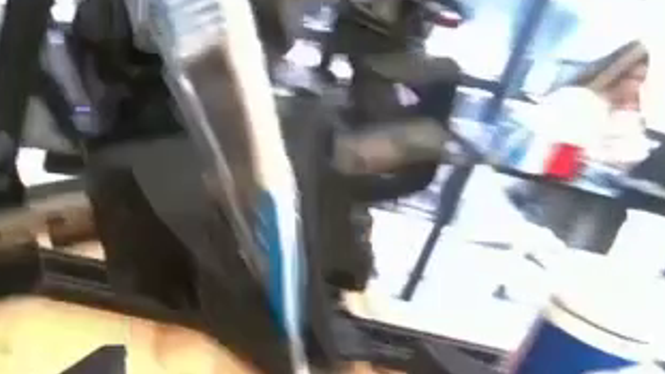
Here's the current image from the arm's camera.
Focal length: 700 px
[INFO] far object point [492, 92] vs point [114, 125]: point [492, 92]
[INFO] point [146, 73] depth from viewpoint: 216mm
[INFO] point [16, 268] camera distance: 210mm
[INFO] farther from camera (point [283, 370] vs point [1, 293]): point [1, 293]
[INFO] Distance (point [1, 293], point [114, 125]): 67mm
